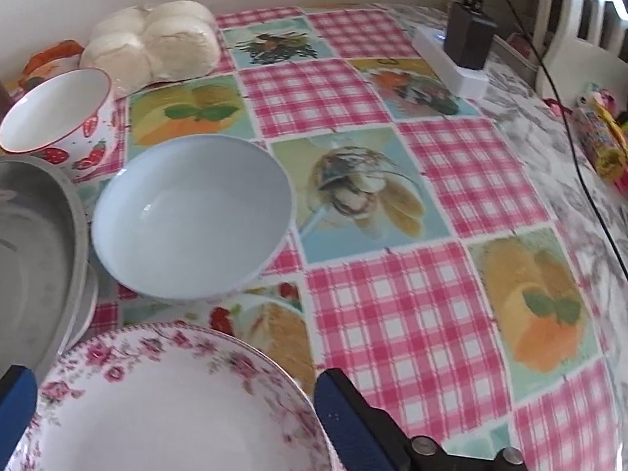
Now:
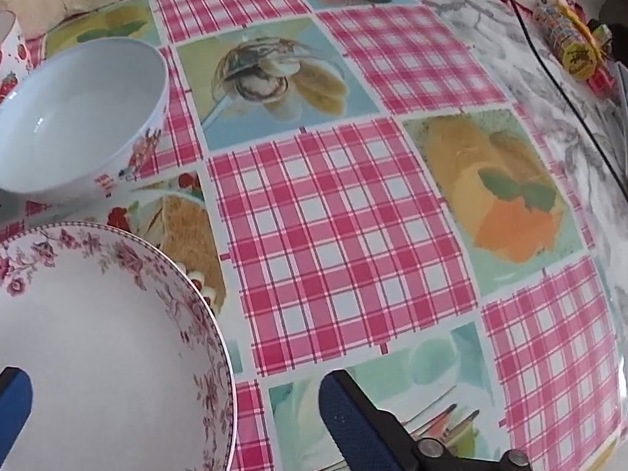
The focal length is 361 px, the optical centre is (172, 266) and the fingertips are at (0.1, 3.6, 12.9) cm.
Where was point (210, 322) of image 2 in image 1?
[319, 431]
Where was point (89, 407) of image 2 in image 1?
out of view
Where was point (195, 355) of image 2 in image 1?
[295, 454]
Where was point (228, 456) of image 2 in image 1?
out of view
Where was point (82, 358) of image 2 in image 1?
[182, 448]
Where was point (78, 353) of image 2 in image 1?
[178, 443]
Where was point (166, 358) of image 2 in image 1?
[264, 454]
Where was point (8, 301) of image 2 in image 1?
[104, 386]
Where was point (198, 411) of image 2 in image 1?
out of view
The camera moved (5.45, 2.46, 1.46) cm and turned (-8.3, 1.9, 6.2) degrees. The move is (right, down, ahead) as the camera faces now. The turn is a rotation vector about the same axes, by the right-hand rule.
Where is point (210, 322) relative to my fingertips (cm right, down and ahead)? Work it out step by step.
Same point in image 1: (319, 431)
Lens distortion: too large to triangulate
Depth by eye ≈ 13.9 cm
Right of the camera = (x - centre x) × depth / focal length = (210 - 172) × 13.9 / 361 = 1.5 cm
Down from the camera = (y - centre y) × depth / focal length = (322 - 266) × 13.9 / 361 = 2.2 cm
Offset = (right, down, depth) - fingertips = (1.5, 2.2, 13.9) - (0.1, 3.6, 12.9) = (1.4, -1.4, 1.0) cm
Is that point where the fingertips would close? maybe
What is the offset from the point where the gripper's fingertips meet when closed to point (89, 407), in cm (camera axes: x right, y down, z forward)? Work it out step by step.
Same point in image 1: out of view, so can't triangulate
Depth by eye ≈ 16.5 cm
Right of the camera ≈ -4.1 cm
Down from the camera ≈ 6.9 cm
Offset = (right, down, depth) - fingertips = (-4.1, 6.9, 16.5) - (0.1, 3.6, 12.9) = (-4.2, 3.3, 3.6) cm
Is that point where the fingertips would close? no
